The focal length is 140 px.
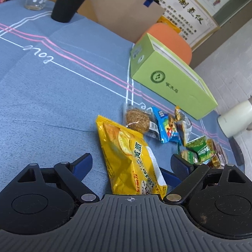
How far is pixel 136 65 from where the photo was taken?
1.091 feet

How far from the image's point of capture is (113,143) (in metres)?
0.149

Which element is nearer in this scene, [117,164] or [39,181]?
[39,181]

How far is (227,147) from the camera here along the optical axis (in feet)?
1.783

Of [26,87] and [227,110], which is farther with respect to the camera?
[227,110]

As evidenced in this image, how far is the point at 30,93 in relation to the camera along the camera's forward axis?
15.8 centimetres

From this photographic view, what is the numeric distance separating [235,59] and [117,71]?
3.345 feet

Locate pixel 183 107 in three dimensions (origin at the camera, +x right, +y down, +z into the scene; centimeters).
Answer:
(16.9, -5.5, 40.5)

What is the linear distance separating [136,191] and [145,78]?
0.273m

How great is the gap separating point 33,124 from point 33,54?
0.139m

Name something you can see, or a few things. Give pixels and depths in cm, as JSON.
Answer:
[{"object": "round brown cake", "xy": [137, 119], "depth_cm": 22.7}, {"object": "blue cookie pack", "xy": [165, 125], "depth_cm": 25.2}, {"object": "green box", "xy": [170, 77], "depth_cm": 32.7}, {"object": "blue-clothed counter", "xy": [33, 97], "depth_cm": 15.8}]

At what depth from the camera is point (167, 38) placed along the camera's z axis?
2.297 feet

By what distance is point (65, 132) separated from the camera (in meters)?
0.165

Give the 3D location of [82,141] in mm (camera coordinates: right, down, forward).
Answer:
(-54, 19, 174)

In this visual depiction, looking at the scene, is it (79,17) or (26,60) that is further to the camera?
(79,17)

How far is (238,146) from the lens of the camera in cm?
59.7

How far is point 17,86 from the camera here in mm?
148

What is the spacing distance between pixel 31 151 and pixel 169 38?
85.6 centimetres
